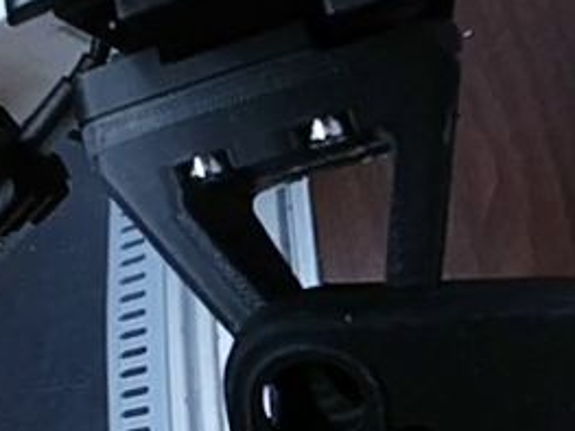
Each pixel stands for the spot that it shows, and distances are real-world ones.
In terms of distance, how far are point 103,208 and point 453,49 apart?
1.195ft

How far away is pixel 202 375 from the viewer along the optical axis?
372 millimetres

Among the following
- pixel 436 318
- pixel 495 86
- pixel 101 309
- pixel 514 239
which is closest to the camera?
pixel 436 318

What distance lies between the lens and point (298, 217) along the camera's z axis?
0.390 metres

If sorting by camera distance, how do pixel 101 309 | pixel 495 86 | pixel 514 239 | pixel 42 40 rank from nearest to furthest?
pixel 42 40 < pixel 514 239 < pixel 495 86 < pixel 101 309

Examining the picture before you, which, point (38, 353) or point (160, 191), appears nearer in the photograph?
point (160, 191)

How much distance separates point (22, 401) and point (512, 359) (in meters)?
0.366

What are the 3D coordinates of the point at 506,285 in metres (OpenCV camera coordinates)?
(0.036, 0.012, 0.119)

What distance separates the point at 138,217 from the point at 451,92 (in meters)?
0.055

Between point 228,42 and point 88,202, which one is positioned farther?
point 88,202

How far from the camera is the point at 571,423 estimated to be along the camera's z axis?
115 millimetres

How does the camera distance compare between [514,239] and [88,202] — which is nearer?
[514,239]

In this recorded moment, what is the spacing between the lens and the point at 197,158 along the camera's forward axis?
0.123m

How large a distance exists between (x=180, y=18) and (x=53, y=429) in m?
0.346

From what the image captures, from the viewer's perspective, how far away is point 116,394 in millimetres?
388

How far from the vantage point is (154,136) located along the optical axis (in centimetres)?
12.1

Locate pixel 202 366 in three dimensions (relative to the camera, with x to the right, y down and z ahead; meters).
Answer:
(-0.044, 0.076, 0.371)

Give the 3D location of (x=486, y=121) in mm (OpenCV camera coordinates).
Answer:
(102, -49, 370)

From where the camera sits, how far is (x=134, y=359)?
393mm

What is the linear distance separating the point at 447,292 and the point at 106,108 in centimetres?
6.5

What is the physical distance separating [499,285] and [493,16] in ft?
1.032

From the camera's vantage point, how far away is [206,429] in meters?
0.355

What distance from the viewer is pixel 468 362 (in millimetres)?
115
